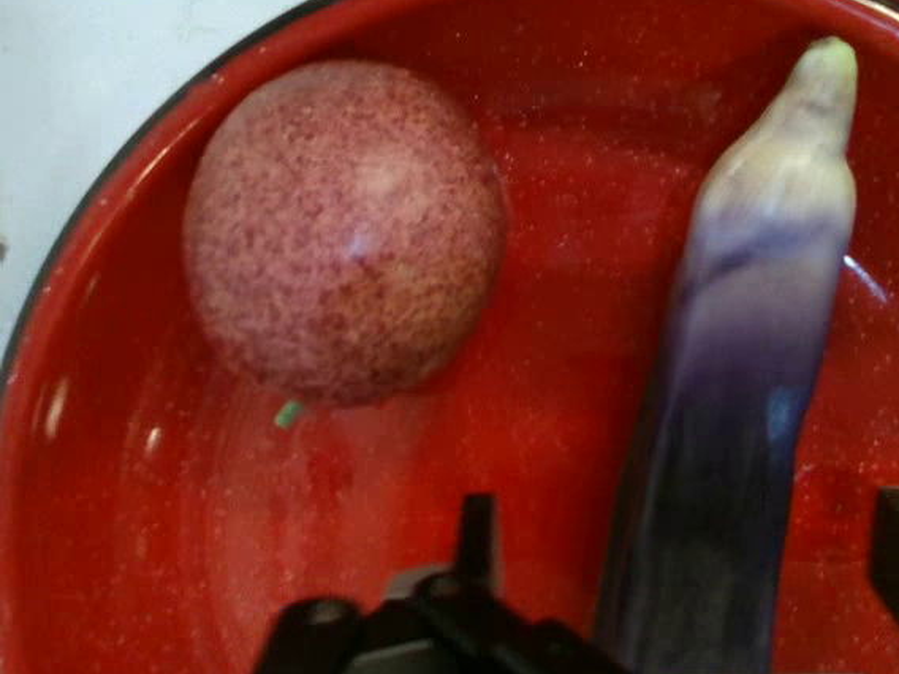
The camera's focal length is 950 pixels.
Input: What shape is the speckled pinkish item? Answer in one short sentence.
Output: It is round, almost like a ball.
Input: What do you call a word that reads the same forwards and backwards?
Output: A palindrome
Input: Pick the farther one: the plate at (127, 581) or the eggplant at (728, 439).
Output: the plate
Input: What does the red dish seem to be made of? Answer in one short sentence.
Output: It seems to be made of metal with a glossy red enamel coating.
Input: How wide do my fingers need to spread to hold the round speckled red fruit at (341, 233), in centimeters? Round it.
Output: approx. 6 centimeters
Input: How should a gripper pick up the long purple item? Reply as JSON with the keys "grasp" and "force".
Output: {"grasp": "close the fingers across its narrow width, near the middle of its length", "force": "gentle, so the skin isn't bruised"}
